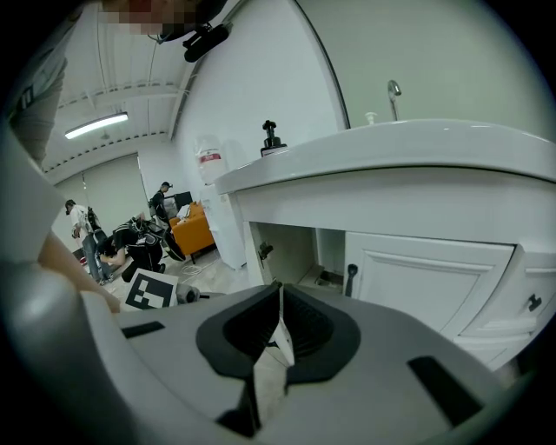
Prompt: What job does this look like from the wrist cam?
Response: Someone seems to be working a hand-held gripper near a white vanity cabinet, maybe to open or close a door.

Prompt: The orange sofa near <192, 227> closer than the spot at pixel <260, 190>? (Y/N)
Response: N

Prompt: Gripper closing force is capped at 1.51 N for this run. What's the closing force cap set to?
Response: 1.51 N

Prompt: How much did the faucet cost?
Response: Can't tell the faucet's price from a photo.

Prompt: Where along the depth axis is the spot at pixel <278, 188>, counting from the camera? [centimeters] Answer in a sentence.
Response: From where the picture was taken, the spot at pixel <278, 188> is about 26.3 cm away.

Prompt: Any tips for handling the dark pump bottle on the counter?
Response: Grip the body gently, avoid the pump.

